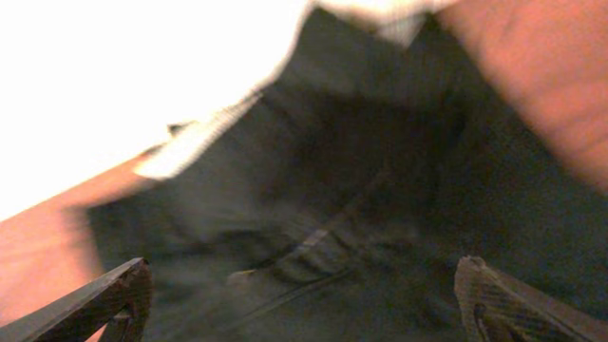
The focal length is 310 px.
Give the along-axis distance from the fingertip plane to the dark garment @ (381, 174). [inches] 5.9 inches from the fingertips.
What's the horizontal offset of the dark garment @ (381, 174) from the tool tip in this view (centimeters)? 6.3 centimeters to the right, more or less.
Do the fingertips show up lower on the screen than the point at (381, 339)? No.
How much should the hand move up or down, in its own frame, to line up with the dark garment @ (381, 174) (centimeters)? The gripper should go 3.4 centimeters down.
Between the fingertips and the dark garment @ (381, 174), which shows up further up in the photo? The dark garment @ (381, 174) is further up in the photo.
